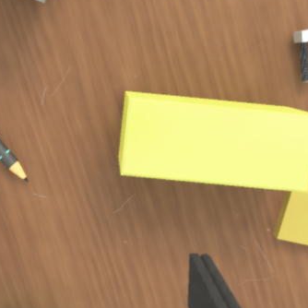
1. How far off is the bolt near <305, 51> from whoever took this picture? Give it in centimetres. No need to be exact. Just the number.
25
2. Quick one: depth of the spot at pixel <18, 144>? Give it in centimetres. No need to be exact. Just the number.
25
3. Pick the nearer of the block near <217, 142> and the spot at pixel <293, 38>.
block near <217, 142>
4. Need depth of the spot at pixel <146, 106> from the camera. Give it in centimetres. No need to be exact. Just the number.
21
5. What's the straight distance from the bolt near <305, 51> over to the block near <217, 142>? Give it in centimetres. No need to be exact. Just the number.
8
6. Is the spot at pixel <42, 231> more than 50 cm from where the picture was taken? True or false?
false
